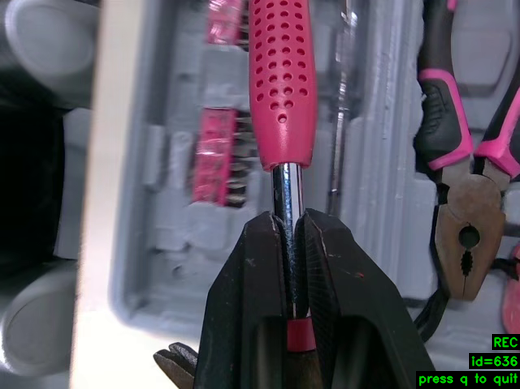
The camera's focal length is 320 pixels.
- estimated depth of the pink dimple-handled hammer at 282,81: 0.11 m
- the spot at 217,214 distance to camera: 0.15 m
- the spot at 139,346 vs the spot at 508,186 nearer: the spot at 508,186
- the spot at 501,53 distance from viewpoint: 0.14 m
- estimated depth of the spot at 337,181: 0.14 m
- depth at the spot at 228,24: 0.16 m
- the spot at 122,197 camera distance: 0.16 m
